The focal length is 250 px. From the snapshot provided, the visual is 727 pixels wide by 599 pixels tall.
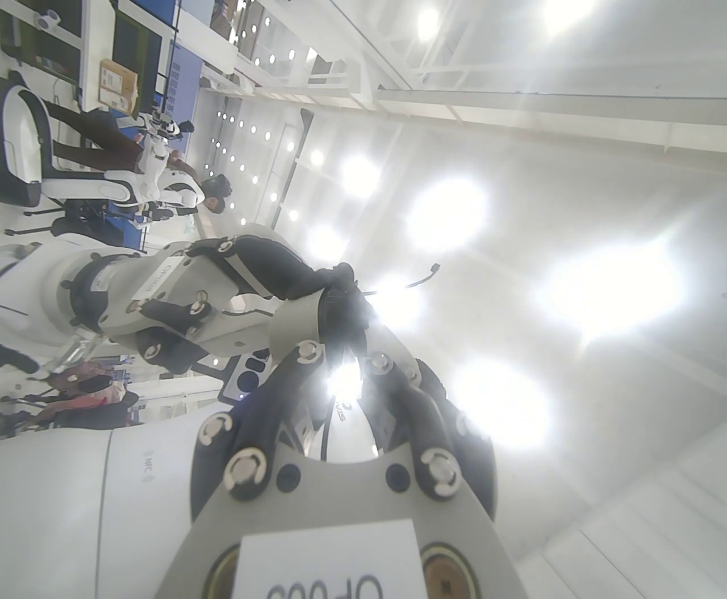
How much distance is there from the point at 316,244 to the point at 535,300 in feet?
13.378

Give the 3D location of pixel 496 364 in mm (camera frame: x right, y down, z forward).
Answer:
(2220, 1013, 3842)

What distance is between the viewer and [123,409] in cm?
271.0

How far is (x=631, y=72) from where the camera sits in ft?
8.324

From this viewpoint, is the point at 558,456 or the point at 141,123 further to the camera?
the point at 558,456

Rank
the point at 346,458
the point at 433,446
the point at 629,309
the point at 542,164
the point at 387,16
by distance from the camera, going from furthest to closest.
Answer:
the point at 387,16 → the point at 542,164 → the point at 629,309 → the point at 346,458 → the point at 433,446

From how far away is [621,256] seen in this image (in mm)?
2969

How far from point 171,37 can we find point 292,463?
6.882m

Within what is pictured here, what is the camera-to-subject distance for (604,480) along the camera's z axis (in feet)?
10.845

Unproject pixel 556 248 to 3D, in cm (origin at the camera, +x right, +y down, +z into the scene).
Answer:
(271.5, -64.4, 333.2)

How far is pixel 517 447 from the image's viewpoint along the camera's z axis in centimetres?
380.4

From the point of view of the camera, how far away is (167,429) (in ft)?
1.200

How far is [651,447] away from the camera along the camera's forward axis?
3022mm

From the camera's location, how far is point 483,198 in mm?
3791

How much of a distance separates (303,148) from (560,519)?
26.174ft

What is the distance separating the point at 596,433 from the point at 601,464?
0.427 metres

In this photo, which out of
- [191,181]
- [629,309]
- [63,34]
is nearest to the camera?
[63,34]

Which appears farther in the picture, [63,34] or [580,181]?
[580,181]

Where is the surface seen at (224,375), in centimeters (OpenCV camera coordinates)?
(-10.8, 6.7, 21.8)

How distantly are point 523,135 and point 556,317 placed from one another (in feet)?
8.302

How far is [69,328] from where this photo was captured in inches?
6.79

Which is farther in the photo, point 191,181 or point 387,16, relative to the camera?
point 387,16

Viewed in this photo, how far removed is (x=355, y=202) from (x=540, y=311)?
11.677 feet
